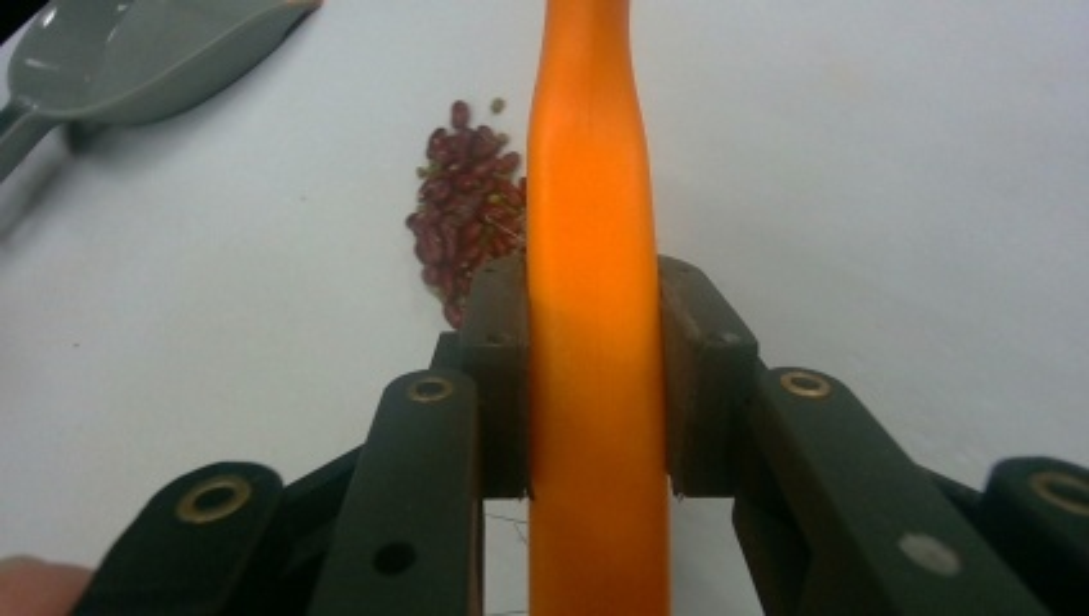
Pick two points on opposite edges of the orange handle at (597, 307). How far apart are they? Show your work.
Real size ≈ 2.0 cm
Edge pixels: (530, 308), (656, 307)
Size in the image = √((656 - 530)² + (308 - 307)²) = 126 px
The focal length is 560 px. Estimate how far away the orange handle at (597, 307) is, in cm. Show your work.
Depth = focal length · real size / size in the image = 560 · 2.0 / 126 = 8.9 cm
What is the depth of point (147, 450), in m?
0.23
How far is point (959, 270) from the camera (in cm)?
17.0
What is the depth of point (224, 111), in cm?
31.2
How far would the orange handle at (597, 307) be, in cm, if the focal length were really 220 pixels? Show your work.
Depth = focal length · real size / size in the image = 220 · 2.0 / 126 = 3.5 cm
